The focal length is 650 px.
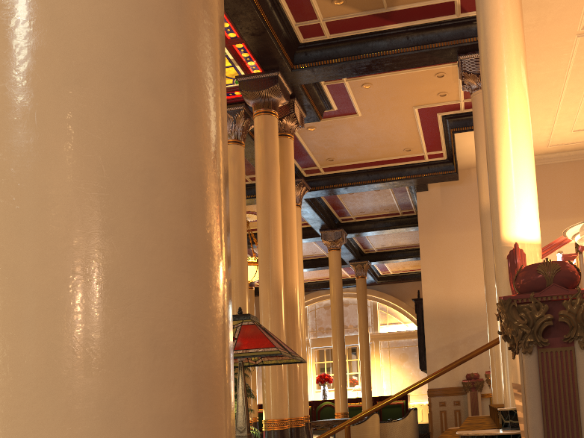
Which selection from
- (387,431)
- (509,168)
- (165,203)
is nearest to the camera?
(165,203)

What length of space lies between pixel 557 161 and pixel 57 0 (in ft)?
48.9

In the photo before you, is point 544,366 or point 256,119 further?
point 256,119

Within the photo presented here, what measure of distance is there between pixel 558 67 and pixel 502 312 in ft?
29.9

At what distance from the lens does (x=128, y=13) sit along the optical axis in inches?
26.3

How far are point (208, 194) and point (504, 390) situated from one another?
167 inches

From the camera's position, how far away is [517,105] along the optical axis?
486 centimetres

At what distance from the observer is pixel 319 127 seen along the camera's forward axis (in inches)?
492

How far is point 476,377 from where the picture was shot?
43.6 ft

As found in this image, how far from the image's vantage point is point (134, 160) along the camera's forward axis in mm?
628

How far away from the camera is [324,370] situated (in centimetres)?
2582

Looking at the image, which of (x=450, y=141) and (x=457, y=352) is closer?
(x=450, y=141)

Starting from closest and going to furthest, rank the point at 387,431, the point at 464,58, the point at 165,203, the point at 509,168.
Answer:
1. the point at 165,203
2. the point at 509,168
3. the point at 464,58
4. the point at 387,431

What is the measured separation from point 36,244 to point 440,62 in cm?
975

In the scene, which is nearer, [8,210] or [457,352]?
[8,210]

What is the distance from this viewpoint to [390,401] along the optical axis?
6579mm

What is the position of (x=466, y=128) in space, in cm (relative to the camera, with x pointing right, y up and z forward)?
(315, 164, 1205)

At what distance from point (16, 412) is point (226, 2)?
838cm

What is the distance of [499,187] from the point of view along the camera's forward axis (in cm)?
475

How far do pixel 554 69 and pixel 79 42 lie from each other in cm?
1135

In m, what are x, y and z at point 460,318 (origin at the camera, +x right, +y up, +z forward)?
(3.77, -2.17, 14.10)

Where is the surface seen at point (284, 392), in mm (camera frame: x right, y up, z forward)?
(-101, -2391, 8854)

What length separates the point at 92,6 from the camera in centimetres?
65
